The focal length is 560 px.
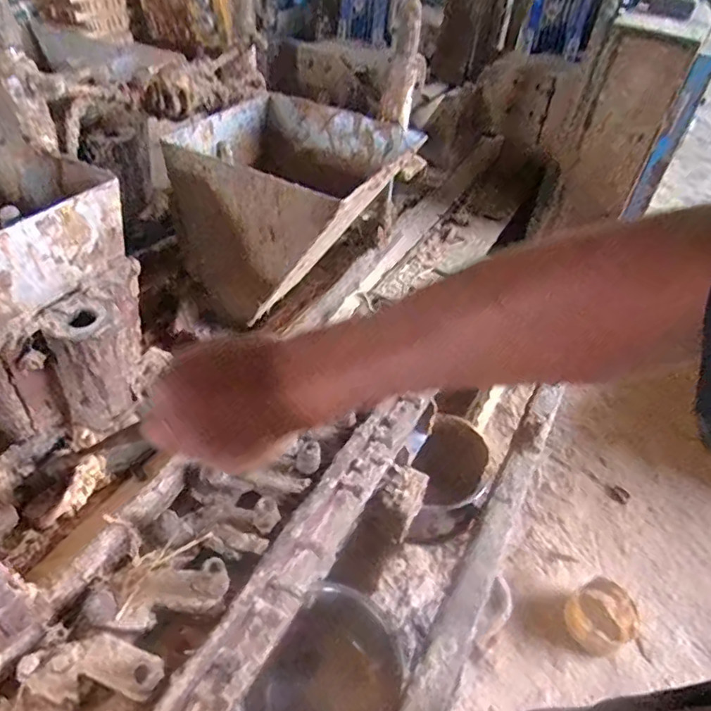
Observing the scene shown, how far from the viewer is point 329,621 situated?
69.2 cm

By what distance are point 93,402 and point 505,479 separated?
0.537 m

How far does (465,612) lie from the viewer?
0.633m

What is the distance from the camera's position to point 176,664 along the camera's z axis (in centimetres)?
42.3

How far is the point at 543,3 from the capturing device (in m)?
1.043

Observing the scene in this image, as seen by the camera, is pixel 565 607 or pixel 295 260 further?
pixel 565 607

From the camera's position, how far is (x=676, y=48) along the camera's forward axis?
2.625 ft

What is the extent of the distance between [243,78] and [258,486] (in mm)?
557

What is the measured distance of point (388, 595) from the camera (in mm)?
1053

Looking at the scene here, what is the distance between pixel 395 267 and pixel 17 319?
0.536 meters

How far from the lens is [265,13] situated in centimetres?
109.5

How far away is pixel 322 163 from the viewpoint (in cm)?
70.9

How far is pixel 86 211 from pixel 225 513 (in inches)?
11.49

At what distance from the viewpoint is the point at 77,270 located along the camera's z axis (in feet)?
1.628

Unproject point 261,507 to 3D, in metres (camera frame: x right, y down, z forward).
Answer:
(-0.080, 0.128, 0.474)

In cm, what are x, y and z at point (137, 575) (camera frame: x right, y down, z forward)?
(-17.7, 17.9, 45.4)

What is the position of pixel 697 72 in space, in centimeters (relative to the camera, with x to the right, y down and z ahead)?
(49.4, -40.7, 80.7)

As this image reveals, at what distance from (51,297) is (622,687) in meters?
1.573

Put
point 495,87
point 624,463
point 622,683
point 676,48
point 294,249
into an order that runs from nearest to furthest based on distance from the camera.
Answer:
point 294,249
point 676,48
point 495,87
point 622,683
point 624,463

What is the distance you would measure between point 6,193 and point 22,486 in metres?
0.301

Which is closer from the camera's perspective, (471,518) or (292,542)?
(292,542)

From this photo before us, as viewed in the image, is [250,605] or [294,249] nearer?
[250,605]

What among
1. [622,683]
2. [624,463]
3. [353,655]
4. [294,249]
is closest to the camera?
[294,249]
